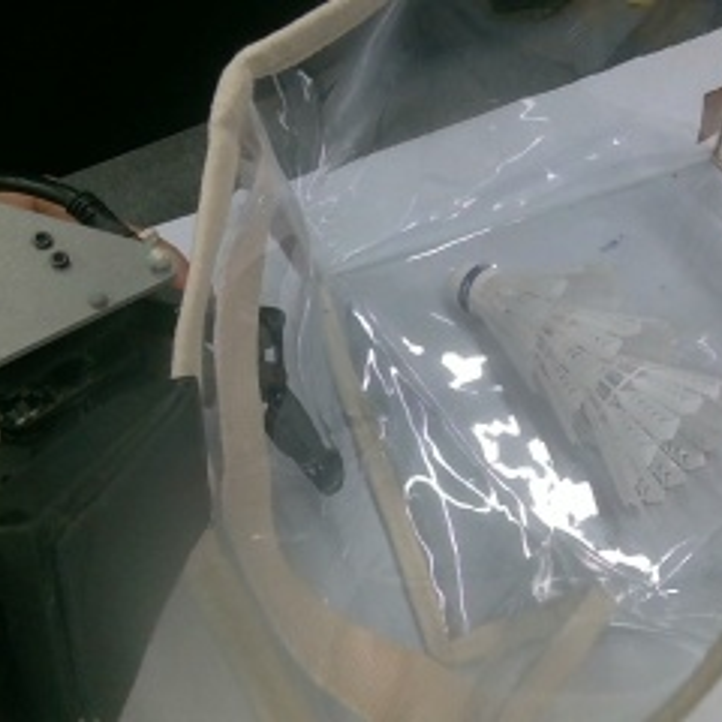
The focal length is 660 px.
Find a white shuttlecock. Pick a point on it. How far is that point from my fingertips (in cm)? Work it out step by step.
Where the fingertips would meet: at (486, 398), depth ≈ 11.2 cm
White shuttlecock: at (645, 410), depth ≈ 29.4 cm
Ahead = object depth - fingertip depth = 29.4 - 11.2 = 18.2 cm
Right of the fingertips ≈ 8.6 cm
Down from the fingertips ≈ 1.6 cm
Distance = sqrt(ahead^2 + right^2 + down^2) = sqrt(18.2^2 + 8.6^2 + 1.6^2) = 20.2 cm
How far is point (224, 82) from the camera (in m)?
0.145
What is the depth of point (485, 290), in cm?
33.8
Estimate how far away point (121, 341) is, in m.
0.214
